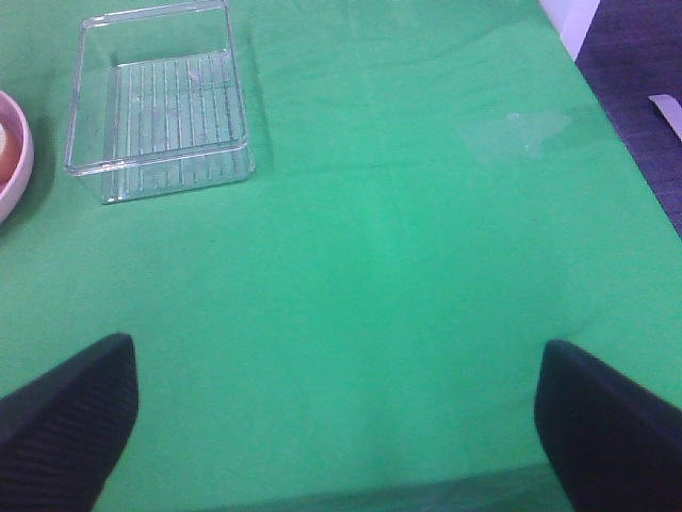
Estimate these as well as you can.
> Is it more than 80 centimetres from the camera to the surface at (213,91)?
No
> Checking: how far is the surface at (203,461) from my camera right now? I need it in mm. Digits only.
310
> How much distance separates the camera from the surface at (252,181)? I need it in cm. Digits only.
42.9
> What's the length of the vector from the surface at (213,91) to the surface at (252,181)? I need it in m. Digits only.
0.120
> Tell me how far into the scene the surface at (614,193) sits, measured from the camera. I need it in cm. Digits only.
41.2
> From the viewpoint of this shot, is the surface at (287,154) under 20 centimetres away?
No
